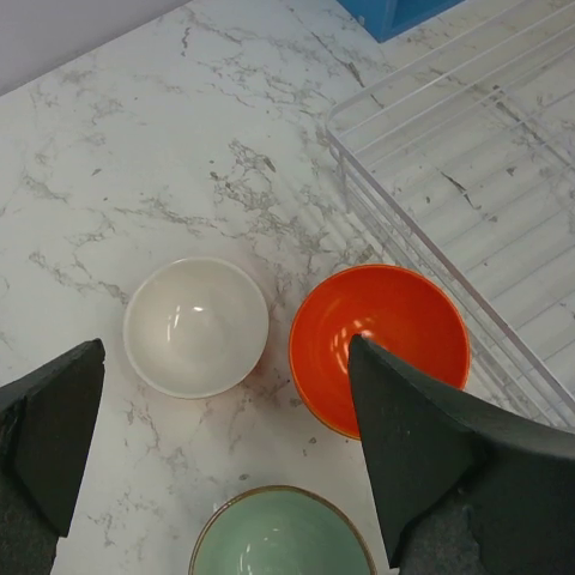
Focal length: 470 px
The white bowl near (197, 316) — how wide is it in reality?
Around 11.5 centimeters, I'd say.

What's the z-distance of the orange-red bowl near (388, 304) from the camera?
Looks like 32.4 centimeters.

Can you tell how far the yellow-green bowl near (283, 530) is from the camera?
Somewhere near 34.1 centimeters.

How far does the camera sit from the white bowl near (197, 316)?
Somewhere near 41.3 centimeters.

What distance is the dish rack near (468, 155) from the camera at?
45.9 centimeters or so.

